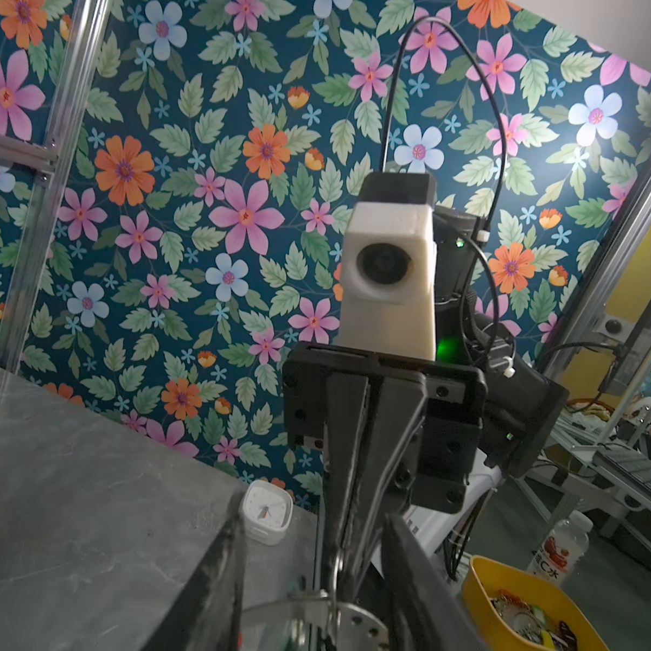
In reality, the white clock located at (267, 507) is 9.0 cm wide.
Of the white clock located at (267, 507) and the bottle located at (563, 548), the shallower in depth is the white clock.
